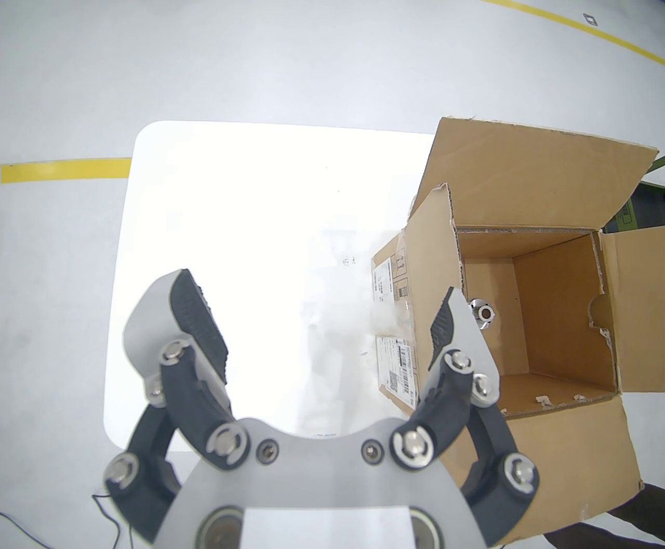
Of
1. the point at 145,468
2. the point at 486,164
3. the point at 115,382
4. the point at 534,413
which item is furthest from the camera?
the point at 115,382

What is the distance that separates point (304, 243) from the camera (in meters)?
0.458

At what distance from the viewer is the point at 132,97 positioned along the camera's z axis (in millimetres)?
1127

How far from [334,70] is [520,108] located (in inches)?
43.63

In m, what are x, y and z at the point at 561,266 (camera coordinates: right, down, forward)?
(0.366, -0.015, 0.361)

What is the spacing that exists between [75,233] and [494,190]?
1457mm

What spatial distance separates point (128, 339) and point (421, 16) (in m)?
2.206

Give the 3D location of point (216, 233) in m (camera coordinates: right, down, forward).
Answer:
(-0.193, -0.079, 0.446)

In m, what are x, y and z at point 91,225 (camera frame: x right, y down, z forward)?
(-1.002, -0.222, 1.017)

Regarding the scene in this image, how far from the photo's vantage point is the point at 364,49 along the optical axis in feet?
4.306

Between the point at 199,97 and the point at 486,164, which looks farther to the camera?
the point at 199,97

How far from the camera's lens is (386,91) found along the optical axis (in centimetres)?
127.9

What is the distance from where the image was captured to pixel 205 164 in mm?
464

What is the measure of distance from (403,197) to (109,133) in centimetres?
139.9

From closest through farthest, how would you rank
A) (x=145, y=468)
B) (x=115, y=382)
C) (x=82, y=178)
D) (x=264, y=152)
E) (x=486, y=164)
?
(x=145, y=468) → (x=486, y=164) → (x=115, y=382) → (x=264, y=152) → (x=82, y=178)

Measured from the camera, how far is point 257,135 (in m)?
0.482

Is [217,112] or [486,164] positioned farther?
[217,112]

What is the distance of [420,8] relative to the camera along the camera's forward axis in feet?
4.664

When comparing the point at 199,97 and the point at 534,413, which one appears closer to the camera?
the point at 534,413

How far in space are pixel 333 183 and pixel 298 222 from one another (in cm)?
10.5

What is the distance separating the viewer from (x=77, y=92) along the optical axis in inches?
43.43

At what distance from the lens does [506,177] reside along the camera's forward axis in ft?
0.816

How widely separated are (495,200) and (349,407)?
1.224 feet
